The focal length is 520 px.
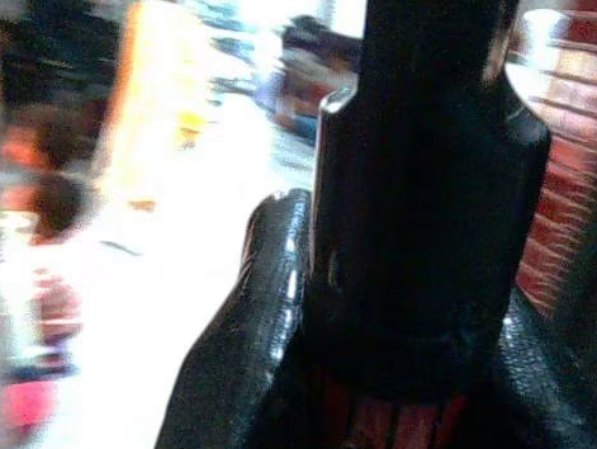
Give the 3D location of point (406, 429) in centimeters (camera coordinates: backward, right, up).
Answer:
(-6.0, 1.3, -2.4)

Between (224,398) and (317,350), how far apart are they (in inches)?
0.48

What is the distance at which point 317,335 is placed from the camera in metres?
0.061

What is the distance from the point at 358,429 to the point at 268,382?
0.014 m

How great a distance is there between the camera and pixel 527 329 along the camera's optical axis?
0.061 metres

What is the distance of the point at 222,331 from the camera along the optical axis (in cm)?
6.2

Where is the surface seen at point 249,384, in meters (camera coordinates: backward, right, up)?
(-0.056, -0.005, -0.017)

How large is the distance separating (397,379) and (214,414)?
0.066 ft

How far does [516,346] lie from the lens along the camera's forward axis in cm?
5.9

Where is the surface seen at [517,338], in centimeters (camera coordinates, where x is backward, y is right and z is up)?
(-6.0, 2.6, -1.4)

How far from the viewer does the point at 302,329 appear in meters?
0.063

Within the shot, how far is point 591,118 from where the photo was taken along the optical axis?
0.775 meters

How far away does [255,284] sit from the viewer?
0.067m

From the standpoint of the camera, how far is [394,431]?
0.198 ft

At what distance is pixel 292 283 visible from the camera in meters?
0.067

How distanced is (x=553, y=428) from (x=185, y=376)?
0.134 ft
